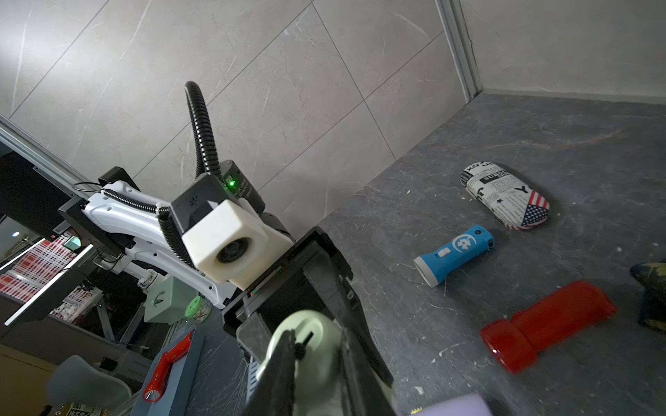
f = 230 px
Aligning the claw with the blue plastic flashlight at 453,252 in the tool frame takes 20.3cm right and 12.9cm down.
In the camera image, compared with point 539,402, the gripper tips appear higher.
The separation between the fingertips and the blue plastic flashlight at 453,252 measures 33.5cm.
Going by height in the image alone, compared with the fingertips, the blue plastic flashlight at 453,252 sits higher.
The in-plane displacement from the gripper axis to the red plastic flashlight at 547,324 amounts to 23.9cm right and 12.5cm down.
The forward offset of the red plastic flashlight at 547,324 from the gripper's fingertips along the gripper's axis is 10.9cm.
